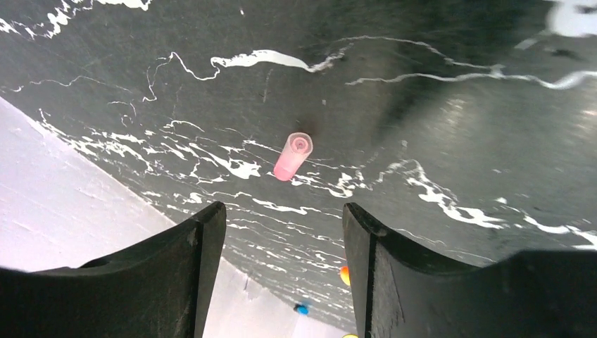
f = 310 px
Looking at this photo, is point (104,160) or the pale pink cap seen at (292,156) farther from where the picture was taken?
point (104,160)
Point (291,213) is further than point (387,229) by how much?
around 15.2 cm
Determine the distance from point (104,160) to point (26,208).
around 10.3 cm
Estimate the distance from the camera to point (230,119).
around 17.1 cm
What's the depth of point (26,208) in this frame?
around 35.6 cm
Find the difference in distance from the camera, point (180,191) versus point (338,203).
around 13.5 cm
